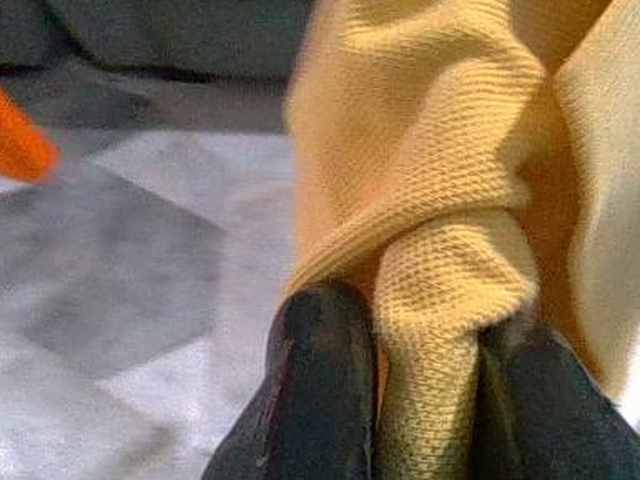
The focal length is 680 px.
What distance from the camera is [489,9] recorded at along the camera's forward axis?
0.09 metres

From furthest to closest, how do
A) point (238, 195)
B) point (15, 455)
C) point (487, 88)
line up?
1. point (238, 195)
2. point (15, 455)
3. point (487, 88)

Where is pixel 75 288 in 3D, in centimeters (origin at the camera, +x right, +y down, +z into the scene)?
(-35.5, 7.2, 100.6)

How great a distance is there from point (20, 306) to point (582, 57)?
1034mm

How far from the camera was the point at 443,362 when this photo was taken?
7.1cm

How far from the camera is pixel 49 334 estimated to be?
0.96 m

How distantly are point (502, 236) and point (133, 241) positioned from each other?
1014 millimetres

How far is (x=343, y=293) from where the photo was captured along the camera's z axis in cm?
8.3

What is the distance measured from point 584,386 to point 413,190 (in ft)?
0.10

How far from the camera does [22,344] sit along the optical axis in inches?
37.79

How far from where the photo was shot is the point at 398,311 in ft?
0.25

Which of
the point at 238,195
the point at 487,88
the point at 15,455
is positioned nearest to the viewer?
the point at 487,88

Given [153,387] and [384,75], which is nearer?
[384,75]

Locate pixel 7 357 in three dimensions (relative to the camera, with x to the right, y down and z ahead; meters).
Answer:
(-0.431, 0.164, 0.950)

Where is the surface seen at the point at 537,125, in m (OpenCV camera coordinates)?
(0.028, -0.015, 0.085)

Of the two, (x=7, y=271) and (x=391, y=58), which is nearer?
(x=391, y=58)

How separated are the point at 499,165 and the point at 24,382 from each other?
962 mm

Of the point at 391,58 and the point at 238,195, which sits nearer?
the point at 391,58

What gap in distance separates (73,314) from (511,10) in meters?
0.97

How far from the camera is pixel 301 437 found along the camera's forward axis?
6.0cm

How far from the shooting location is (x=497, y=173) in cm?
8.0

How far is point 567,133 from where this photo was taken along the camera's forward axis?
89mm
